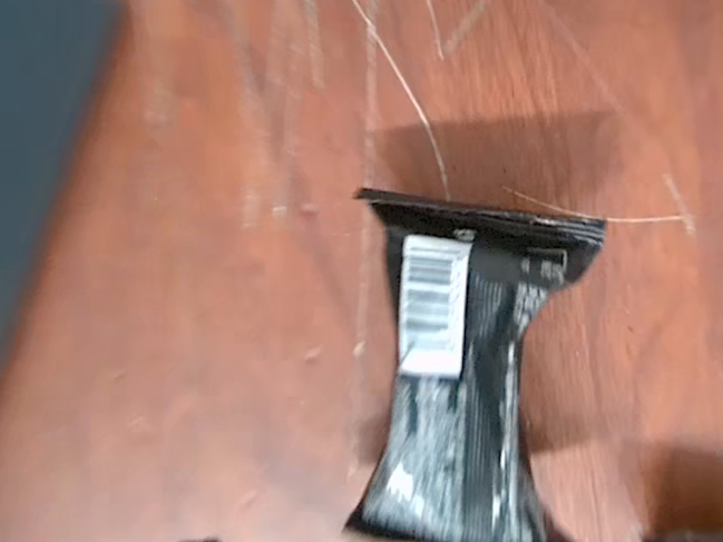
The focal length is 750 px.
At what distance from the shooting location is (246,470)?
207 mm

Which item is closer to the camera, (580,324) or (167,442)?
(580,324)

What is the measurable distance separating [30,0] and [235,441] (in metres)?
0.111

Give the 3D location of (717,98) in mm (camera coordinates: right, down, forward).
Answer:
(87, -39, 170)

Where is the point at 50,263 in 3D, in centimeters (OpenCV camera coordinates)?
(-7.9, -0.3, 20.8)

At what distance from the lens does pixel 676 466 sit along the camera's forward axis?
186mm

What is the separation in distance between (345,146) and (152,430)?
0.281 ft

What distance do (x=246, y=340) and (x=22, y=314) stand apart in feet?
0.193

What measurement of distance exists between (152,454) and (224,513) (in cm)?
2.4

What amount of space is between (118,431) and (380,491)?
0.076 meters

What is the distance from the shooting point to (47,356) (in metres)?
0.212

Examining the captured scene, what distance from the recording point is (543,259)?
0.161 metres

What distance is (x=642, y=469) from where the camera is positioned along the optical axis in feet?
0.615

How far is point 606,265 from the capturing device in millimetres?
181

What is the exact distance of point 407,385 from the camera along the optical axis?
0.168m

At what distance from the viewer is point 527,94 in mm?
179

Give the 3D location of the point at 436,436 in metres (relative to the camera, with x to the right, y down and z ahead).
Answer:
(0.017, 0.033, 0.167)

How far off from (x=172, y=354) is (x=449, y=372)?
79mm

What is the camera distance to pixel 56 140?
0.182 m

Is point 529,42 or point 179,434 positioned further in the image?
point 179,434
